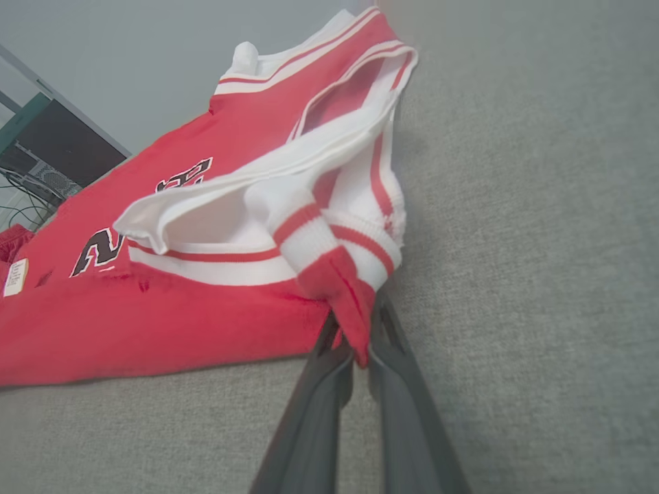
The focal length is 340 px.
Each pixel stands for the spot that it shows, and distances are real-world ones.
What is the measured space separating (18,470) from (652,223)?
1.023ft

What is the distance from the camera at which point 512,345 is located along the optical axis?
88 millimetres

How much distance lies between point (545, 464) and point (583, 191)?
0.254ft

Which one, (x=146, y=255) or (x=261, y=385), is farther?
(x=146, y=255)

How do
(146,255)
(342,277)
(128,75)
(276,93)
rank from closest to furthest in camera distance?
(342,277), (146,255), (276,93), (128,75)

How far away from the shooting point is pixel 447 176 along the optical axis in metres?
0.128

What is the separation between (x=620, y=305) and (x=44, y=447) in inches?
10.48

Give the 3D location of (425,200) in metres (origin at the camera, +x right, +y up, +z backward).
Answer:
(0.037, 0.018, -0.127)

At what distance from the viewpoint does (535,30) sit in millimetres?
153

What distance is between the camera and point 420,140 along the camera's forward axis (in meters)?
0.147

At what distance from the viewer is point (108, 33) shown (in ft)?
2.014

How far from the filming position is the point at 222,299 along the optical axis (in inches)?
5.51

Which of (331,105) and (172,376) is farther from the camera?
(331,105)

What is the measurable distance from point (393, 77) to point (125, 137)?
2.631ft

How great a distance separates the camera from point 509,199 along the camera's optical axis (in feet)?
0.359

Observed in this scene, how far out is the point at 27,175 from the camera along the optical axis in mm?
1117

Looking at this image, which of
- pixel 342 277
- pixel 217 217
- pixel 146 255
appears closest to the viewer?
pixel 342 277

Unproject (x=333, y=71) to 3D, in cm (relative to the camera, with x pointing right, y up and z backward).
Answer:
(0.3, 10.9, -20.9)

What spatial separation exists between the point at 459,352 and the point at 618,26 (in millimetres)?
153

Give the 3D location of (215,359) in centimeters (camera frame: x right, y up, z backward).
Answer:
(-4.5, -4.5, -13.8)

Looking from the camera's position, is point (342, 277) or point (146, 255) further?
point (146, 255)

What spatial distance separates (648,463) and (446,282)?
0.205 feet

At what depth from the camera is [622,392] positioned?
0.071 meters
